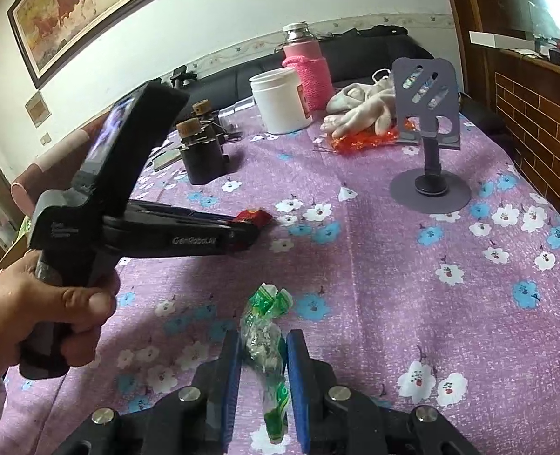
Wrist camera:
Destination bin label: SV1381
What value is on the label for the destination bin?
The destination bin's label reads SV1381.

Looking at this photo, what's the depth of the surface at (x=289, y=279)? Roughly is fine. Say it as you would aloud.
Twenty-one centimetres.

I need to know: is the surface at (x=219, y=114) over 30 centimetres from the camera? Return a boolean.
True

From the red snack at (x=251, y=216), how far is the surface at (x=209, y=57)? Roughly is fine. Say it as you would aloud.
One hundred sixty-nine centimetres.

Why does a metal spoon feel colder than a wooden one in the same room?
Metal conducts heat away from your hand faster than wood does.

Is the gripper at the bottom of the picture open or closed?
Nearly closed

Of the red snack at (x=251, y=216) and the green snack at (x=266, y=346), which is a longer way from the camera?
The red snack.

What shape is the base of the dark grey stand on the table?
The base of the stand is a flat round disc.

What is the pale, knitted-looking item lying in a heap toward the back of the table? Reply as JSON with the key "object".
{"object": "work gloves"}

